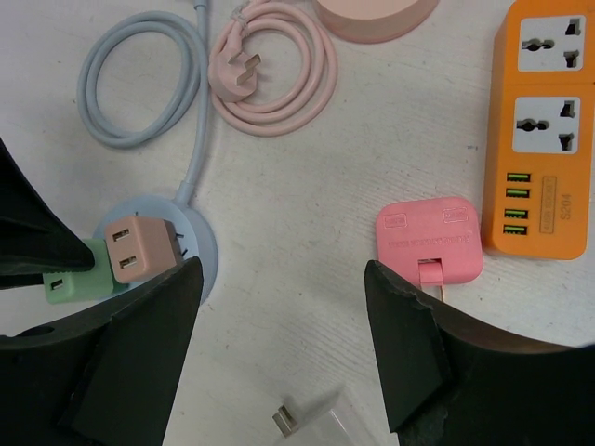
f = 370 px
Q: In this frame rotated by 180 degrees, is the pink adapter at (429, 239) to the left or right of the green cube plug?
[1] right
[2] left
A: [2]
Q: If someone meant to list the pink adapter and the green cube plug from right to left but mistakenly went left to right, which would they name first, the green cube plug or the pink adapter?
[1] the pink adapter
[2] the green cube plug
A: [2]
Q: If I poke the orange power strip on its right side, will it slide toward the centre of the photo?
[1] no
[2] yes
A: [2]
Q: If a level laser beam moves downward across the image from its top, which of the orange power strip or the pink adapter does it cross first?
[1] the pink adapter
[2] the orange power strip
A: [2]
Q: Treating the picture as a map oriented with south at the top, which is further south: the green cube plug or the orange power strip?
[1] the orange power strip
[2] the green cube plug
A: [1]
